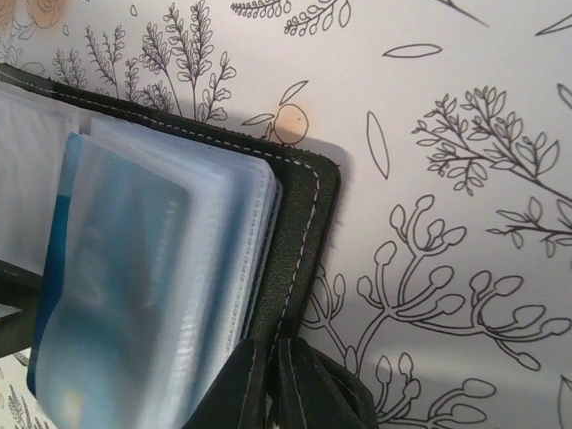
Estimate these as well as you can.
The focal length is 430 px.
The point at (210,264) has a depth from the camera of 3.7 inches.
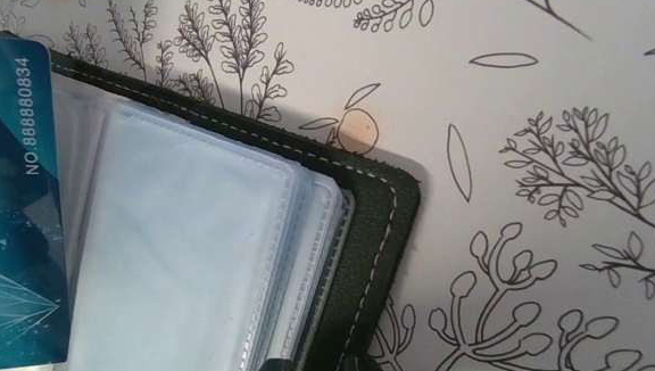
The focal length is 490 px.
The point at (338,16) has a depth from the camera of 4.0 inches.
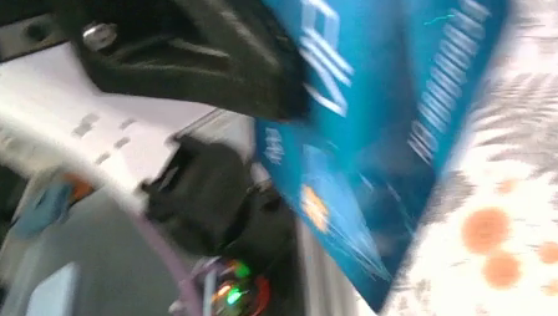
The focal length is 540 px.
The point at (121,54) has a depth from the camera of 5.4 inches.
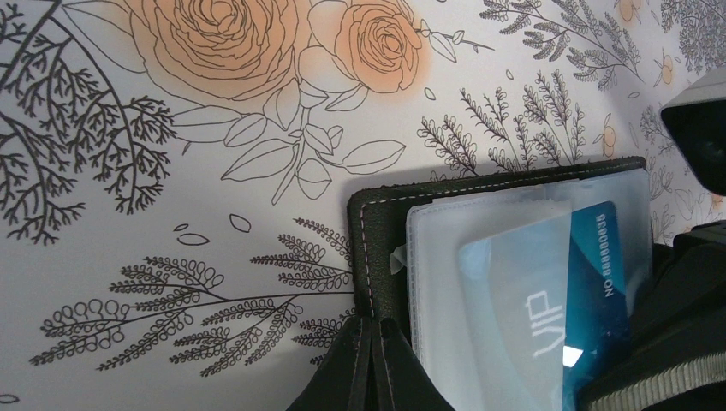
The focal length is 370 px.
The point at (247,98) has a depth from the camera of 3.3 inches.
